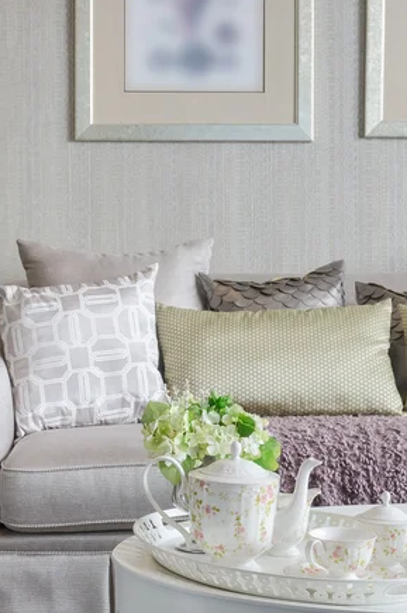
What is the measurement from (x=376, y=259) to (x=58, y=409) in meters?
1.36

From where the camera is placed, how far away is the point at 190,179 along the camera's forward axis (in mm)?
3652

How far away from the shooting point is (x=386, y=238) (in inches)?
146

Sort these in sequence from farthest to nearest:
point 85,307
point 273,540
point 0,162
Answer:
point 0,162 > point 85,307 > point 273,540

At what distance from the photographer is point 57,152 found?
3616 mm

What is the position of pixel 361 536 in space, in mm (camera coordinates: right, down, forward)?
(212, 309, 1476)

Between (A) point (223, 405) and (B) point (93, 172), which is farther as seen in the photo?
(B) point (93, 172)

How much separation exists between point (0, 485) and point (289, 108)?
1.75 meters

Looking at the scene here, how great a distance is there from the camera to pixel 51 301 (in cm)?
293

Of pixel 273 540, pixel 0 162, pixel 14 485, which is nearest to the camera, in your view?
pixel 273 540

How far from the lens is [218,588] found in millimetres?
1419

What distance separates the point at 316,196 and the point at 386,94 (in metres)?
0.40

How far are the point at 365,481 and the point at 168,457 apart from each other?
3.42 feet

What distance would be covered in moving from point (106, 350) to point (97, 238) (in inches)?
31.5

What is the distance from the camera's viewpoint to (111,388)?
114 inches

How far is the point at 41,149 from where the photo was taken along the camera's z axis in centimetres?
361

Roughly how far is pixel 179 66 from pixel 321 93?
475 mm

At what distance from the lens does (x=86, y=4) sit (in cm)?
359

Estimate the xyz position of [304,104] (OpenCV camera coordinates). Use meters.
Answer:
(0.33, -0.66, 3.65)

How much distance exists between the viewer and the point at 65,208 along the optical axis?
362cm

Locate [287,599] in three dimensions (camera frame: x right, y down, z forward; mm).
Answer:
(104, 362, 1352)

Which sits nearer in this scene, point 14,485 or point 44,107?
point 14,485

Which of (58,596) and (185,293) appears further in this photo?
(185,293)
